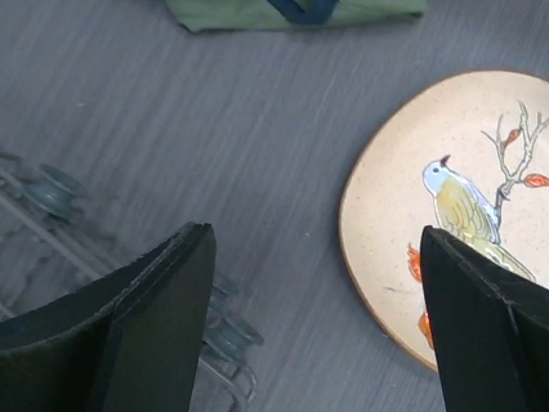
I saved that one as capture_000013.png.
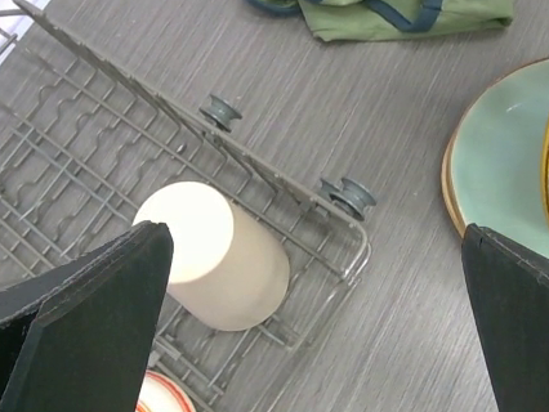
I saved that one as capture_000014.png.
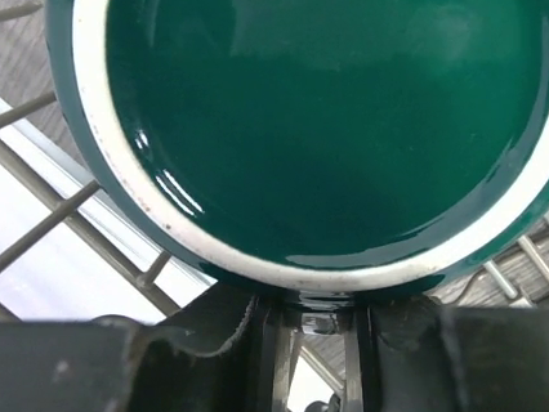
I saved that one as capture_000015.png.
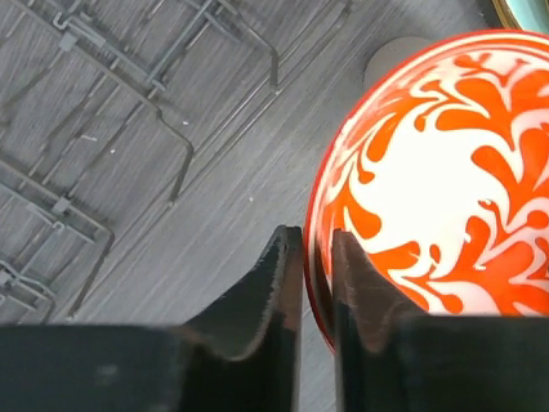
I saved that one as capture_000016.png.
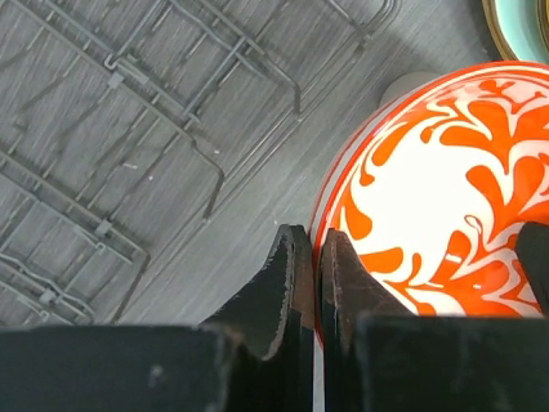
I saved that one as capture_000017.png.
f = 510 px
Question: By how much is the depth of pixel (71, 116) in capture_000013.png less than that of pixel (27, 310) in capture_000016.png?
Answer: 0.059 m

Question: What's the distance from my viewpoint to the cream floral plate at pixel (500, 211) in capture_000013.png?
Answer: 0.327 m

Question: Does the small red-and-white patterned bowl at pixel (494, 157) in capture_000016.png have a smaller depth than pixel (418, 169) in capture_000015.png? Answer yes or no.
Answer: no

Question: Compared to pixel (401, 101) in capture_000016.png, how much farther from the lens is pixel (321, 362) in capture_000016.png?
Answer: 0.296 m

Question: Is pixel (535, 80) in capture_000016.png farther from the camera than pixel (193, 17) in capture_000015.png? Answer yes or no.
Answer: yes

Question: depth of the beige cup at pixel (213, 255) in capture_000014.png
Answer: 0.285 m

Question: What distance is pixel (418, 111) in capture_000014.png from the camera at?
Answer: 0.420 m

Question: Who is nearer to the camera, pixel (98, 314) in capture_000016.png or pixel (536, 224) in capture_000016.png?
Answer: pixel (536, 224) in capture_000016.png

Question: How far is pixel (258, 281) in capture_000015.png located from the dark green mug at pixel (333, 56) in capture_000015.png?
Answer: 0.039 m

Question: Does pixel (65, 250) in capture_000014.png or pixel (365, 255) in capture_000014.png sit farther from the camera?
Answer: pixel (65, 250) in capture_000014.png

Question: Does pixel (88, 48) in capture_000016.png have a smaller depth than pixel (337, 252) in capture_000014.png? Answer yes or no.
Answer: yes

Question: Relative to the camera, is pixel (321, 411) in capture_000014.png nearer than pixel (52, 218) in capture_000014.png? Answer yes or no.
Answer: yes

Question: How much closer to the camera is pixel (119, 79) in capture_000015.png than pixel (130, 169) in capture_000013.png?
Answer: 0.285 m

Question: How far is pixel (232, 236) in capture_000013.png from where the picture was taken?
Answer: 0.353 m

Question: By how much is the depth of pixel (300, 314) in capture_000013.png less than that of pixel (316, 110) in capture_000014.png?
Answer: 0.100 m

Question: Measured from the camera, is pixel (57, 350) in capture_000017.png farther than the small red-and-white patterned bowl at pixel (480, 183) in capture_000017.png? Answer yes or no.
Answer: no

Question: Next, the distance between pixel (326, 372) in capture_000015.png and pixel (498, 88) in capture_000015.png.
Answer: 0.155 m

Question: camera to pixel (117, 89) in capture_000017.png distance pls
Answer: 0.372 m

